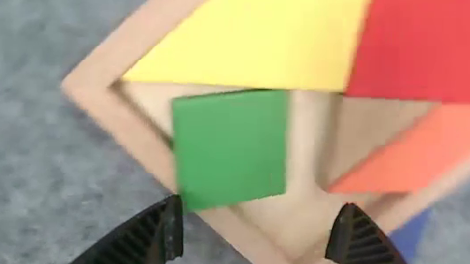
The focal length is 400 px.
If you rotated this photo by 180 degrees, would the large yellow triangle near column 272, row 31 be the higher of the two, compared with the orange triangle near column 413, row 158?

no

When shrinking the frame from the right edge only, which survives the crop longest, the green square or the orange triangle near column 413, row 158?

the green square

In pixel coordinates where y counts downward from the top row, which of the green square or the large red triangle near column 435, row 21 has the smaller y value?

the large red triangle

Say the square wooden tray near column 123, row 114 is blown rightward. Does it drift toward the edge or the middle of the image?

the middle

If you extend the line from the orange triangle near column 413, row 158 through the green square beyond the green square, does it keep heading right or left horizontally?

left

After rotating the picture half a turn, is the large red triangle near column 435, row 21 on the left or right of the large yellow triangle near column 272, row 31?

left

